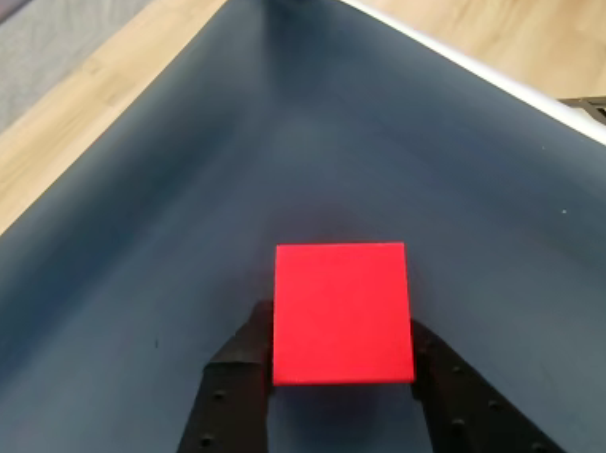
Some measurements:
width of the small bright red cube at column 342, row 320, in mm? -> Approximately 35 millimeters.
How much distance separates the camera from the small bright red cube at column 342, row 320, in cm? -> Approximately 10 centimeters.
